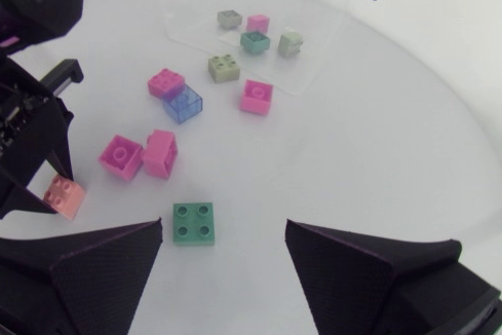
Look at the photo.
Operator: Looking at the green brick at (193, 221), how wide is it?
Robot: approximately 3.1 centimeters
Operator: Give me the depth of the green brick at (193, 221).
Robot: approximately 17.4 centimeters
